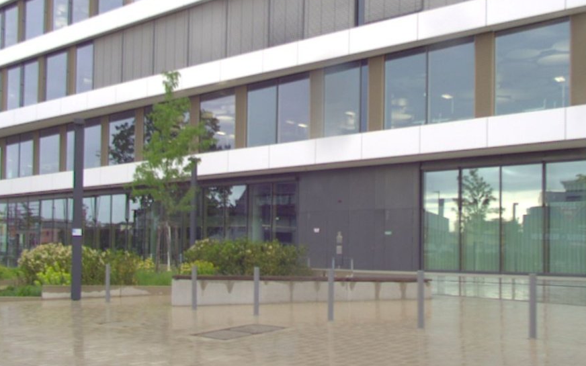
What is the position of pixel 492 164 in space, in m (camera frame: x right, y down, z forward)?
(7.58, -0.64, 25.82)

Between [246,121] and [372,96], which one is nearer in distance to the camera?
[372,96]

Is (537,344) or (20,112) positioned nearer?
(537,344)

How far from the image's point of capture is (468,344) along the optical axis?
9.18 meters

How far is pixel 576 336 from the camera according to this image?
9.62 m

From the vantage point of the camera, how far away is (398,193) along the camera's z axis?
28.3m

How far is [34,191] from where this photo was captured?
1745 inches

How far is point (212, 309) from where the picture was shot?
14.7m

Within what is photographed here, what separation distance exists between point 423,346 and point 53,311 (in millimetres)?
10595

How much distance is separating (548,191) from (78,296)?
16860 mm

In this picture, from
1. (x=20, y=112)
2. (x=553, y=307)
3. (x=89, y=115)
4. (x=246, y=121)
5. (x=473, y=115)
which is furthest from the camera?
(x=20, y=112)

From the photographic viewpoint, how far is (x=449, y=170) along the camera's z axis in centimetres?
2688

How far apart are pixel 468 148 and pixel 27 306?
52.2 ft

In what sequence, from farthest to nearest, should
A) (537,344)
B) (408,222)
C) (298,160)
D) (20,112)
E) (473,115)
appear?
(20,112) → (298,160) → (408,222) → (473,115) → (537,344)

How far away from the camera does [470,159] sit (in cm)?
2639

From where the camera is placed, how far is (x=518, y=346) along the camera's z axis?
8.97m

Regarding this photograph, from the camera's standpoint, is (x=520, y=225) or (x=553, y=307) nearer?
(x=553, y=307)

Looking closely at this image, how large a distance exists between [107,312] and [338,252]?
15821 millimetres

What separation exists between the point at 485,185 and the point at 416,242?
42.0 feet

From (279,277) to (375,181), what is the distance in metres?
11.6

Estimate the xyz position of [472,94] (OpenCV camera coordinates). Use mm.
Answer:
(6596, -3134, 25033)

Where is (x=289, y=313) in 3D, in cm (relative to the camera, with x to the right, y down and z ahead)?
(-8, 288, 1494)

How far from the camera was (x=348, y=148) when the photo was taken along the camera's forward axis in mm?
28039
